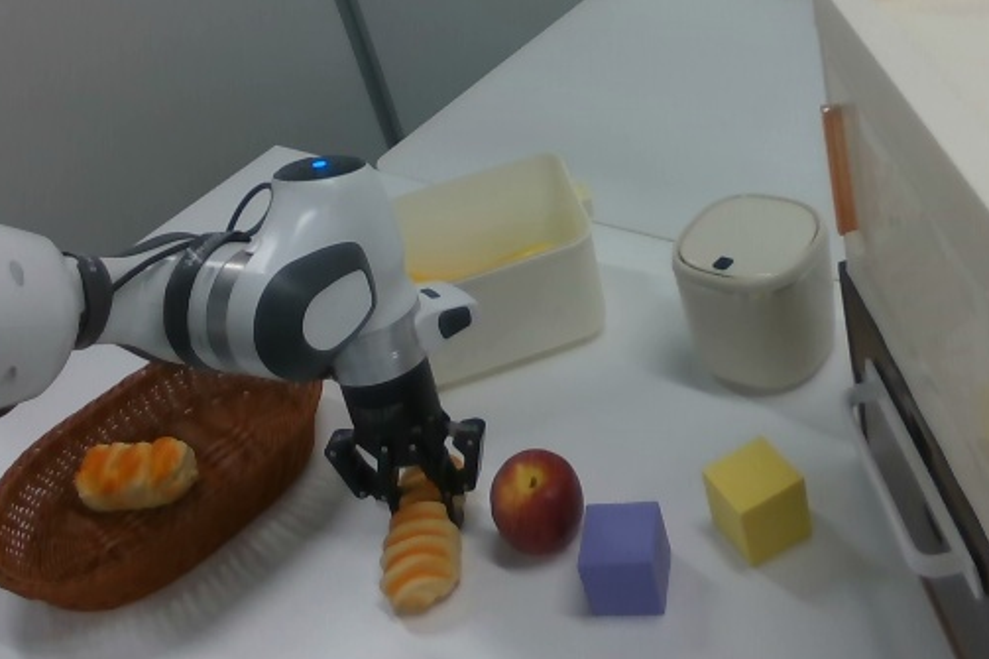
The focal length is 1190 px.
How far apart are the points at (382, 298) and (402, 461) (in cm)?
17.4
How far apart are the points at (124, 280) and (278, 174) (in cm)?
13.2
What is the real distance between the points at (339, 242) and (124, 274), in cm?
15.1
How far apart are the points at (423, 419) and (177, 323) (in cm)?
22.5
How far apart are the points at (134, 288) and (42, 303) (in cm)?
21.3
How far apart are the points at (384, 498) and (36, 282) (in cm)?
46.1
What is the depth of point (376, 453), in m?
1.005
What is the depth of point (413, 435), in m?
1.001
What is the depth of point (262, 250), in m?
0.849
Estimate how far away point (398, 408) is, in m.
0.963
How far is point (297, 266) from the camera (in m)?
0.839
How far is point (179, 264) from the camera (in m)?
0.866
